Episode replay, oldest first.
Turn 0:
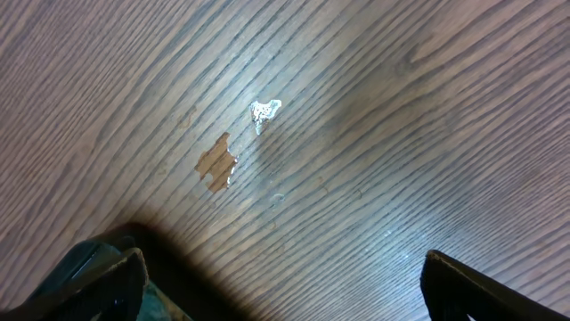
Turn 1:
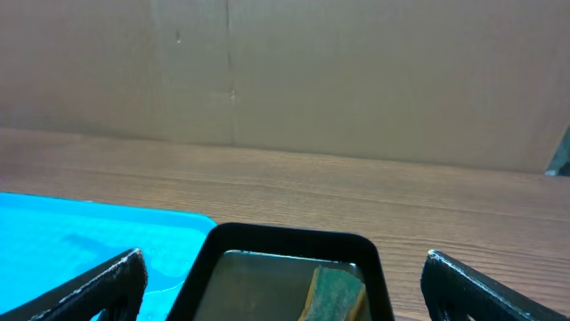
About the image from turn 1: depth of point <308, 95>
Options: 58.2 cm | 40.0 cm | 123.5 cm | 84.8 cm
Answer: 58.2 cm
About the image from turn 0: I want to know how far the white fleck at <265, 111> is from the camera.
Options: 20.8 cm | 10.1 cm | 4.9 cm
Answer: 20.8 cm
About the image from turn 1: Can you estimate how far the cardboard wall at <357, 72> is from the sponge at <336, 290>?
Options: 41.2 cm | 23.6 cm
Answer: 41.2 cm
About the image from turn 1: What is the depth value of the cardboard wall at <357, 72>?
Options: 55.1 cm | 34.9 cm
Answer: 55.1 cm
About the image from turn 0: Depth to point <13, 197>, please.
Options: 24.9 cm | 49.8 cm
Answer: 24.9 cm
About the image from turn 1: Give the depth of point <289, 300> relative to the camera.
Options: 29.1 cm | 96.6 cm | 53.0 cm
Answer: 29.1 cm
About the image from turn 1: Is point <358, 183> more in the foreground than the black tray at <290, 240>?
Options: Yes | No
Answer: No
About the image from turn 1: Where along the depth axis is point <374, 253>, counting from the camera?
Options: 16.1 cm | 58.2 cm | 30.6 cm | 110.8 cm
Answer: 30.6 cm
